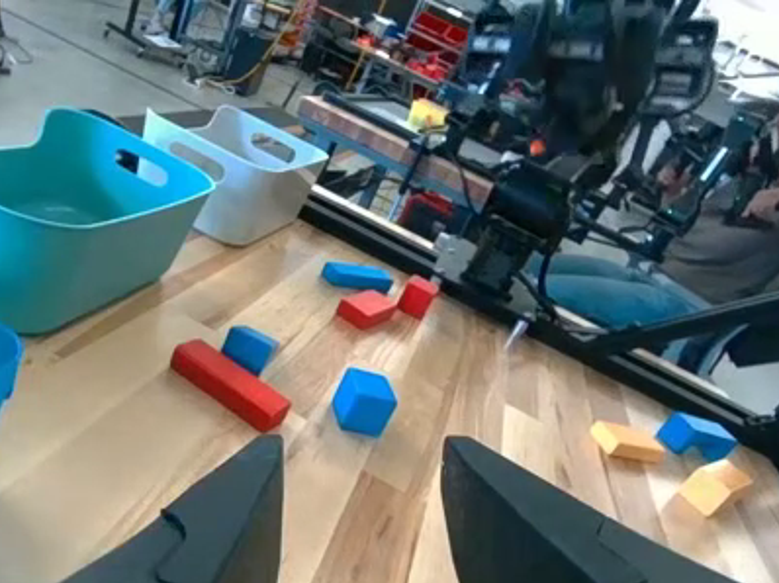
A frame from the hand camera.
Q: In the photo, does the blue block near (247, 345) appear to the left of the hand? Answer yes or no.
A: yes
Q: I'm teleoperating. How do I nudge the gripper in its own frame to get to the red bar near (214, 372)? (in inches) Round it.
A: 3 in to the left, 3 in down, 10 in forward
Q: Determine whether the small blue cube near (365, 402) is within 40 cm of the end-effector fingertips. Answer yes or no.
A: yes
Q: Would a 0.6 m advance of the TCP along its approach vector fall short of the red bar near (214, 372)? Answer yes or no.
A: no
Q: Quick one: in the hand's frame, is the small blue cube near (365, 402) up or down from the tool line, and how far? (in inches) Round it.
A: 4 in down
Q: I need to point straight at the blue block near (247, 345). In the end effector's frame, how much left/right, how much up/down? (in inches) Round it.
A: 2 in to the left, 3 in down
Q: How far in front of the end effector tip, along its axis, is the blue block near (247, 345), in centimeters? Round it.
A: 29 cm
